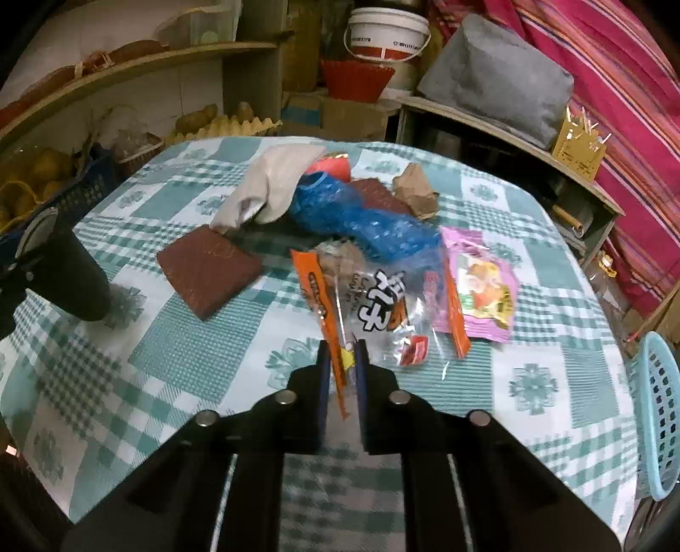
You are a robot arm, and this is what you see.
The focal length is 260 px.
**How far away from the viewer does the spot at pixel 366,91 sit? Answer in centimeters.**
61.9 cm.

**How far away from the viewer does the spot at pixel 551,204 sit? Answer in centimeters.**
55.7 cm.

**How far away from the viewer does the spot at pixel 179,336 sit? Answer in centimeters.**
14.9 cm.

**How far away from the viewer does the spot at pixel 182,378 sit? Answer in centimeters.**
13.0 cm.

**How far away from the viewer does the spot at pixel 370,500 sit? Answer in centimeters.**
9.6 cm.

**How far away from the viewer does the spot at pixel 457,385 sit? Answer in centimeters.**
14.3 cm.

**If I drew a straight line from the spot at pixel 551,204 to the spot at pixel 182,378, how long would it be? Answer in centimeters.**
87.3 cm.

